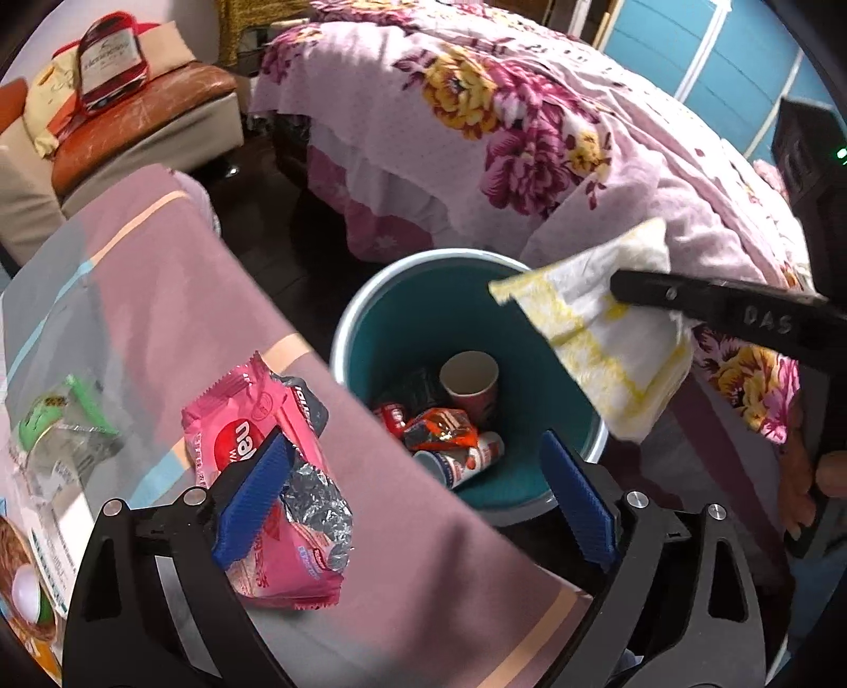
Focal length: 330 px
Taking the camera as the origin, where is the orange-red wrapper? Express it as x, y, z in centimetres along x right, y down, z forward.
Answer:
(2.7, 9.1, 34.1)
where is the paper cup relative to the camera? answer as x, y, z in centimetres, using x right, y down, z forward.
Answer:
(6.9, 4.2, 38.8)
